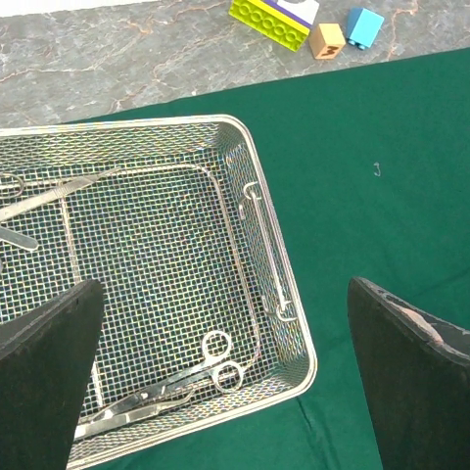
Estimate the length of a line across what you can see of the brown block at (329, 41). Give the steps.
Physical size: about 4.4 cm
Edge pixels: (308, 41), (345, 41)
Size in the image = 345 - 308 = 37 px
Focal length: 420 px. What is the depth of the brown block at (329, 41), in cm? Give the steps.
Distance = focal length * physical size / size in the image = 420 * 4.4 / 37 = 49.9 cm
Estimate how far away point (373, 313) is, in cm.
12.1
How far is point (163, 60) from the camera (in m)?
0.47
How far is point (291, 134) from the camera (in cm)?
49.1
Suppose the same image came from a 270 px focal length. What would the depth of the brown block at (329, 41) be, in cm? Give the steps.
Distance = focal length * physical size / size in the image = 270 * 4.4 / 37 = 32.1 cm
